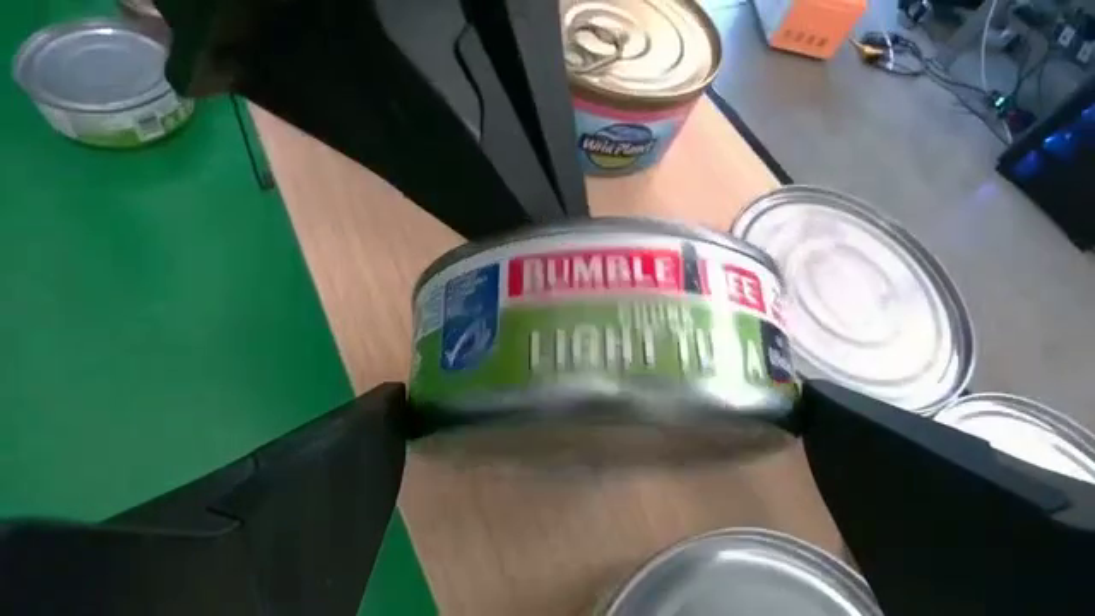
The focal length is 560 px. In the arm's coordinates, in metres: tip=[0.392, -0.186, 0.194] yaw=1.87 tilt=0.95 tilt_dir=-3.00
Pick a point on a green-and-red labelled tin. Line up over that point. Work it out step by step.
Green-and-red labelled tin: pixel (597, 349)
Going straight down, the gripper lands at: (608, 403)
Gap right in the image ≈ -0.010 m
Gap up in the image ≈ -0.002 m
Image right, in the arm's axes = (cos(yaw), sin(yaw)) = (cos(1.87), sin(1.87)) = (-0.295, 0.956)
Image up, in the arm's axes = (-sin(yaw), cos(yaw)) = (-0.956, -0.295)
Move = gap right · image right + gap up · image up = -0.010 · (-0.295, 0.956) + (-0.002) · (-0.956, -0.295) = (0.005, -0.009) m
New position = tip + move = (0.392, -0.186) + (0.005, -0.009) = (0.397, -0.195) m
Distance to move = √(0.005² + (-0.009)²) = 0.010 m
Already lined up (within 0.02 m)? 0.010 < 0.02, so yes
